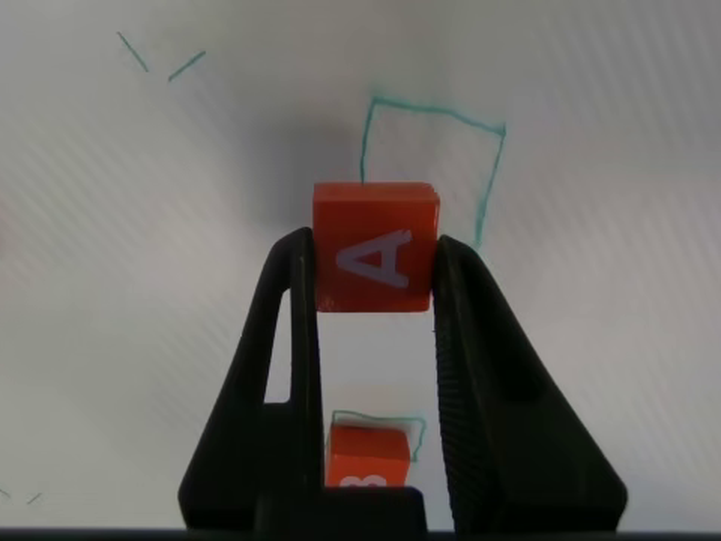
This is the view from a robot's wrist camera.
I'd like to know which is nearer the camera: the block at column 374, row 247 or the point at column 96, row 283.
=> The block at column 374, row 247.
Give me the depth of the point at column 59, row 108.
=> Around 133 mm.
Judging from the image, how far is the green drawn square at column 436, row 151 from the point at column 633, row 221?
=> Around 68 mm.
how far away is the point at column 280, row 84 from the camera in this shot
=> Around 134 mm.
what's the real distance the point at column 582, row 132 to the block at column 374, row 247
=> Around 77 mm.
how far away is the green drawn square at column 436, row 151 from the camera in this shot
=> Around 145 mm.
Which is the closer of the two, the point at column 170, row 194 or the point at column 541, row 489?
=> The point at column 541, row 489.
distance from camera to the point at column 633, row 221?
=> Around 158 mm.
